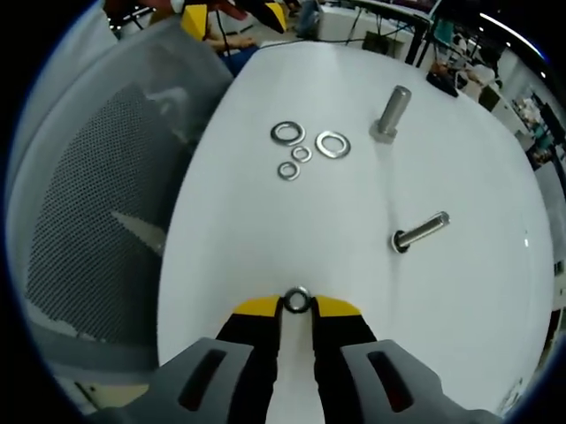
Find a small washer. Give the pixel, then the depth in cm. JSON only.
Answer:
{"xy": [296, 301], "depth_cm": 12.2}

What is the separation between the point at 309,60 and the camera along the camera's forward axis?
0.265 meters

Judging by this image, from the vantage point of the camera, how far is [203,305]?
0.391 feet

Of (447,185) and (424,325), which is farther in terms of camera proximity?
(447,185)

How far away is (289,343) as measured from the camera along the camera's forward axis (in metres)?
0.110

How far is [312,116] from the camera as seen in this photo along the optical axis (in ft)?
0.632

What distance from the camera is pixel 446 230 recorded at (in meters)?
0.139

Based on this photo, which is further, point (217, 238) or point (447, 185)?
point (447, 185)

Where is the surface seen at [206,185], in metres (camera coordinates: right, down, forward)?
(-0.076, -0.027, 0.158)

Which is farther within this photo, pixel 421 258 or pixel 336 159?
pixel 336 159

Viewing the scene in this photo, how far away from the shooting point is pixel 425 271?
0.413 ft

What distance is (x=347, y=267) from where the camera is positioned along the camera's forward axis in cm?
13.1

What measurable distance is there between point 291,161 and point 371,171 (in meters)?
0.077

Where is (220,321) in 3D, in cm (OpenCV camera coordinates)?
(-5.1, 7.9, 11.5)

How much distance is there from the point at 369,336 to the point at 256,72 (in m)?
0.352

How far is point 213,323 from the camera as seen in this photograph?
0.374 ft

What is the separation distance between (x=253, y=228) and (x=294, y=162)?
0.071 meters

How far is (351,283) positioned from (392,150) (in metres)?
0.147
